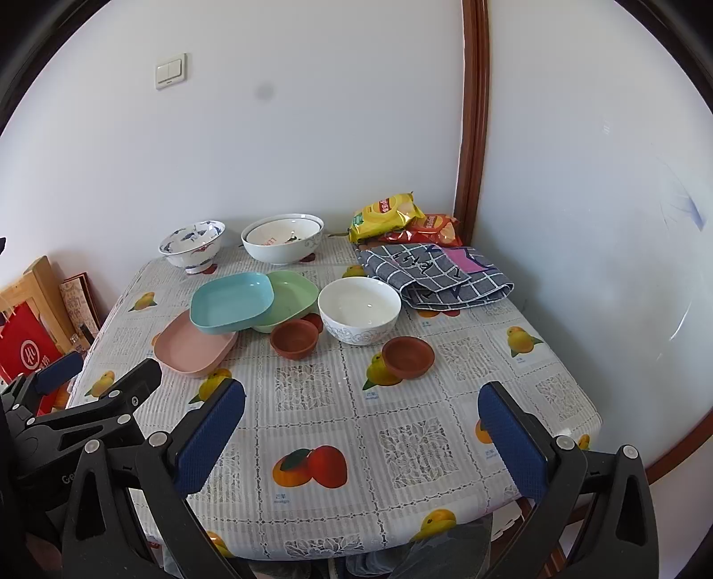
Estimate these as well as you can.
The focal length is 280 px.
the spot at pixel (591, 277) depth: 40.6 cm
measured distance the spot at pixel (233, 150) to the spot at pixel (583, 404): 90.7 cm
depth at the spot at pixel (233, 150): 56.6 cm
